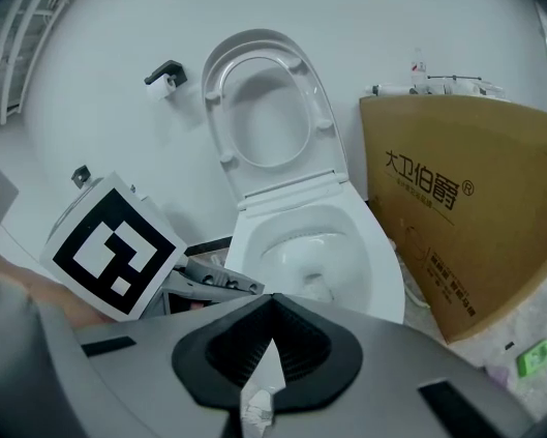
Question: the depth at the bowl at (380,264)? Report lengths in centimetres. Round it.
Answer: 22 centimetres

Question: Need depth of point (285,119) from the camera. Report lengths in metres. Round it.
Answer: 0.44 metres

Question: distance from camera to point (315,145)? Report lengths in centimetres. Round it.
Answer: 43 centimetres

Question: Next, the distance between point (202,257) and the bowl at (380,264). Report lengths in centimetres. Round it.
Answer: 121 centimetres

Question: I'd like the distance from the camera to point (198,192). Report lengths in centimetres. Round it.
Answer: 89 centimetres

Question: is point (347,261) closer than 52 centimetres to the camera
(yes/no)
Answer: yes

